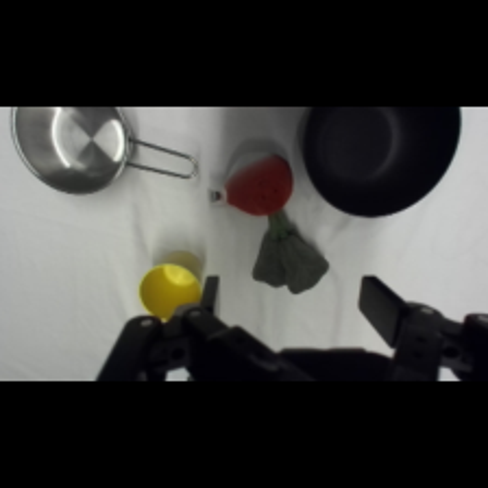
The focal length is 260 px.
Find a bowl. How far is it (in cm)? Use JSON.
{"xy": [380, 157], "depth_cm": 35.7}
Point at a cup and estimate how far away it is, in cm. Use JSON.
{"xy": [168, 288], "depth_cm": 40.2}
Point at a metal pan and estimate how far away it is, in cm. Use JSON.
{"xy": [68, 147], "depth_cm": 34.3}
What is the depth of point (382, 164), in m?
0.36
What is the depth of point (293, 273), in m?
0.36
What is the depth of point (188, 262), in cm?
36.9
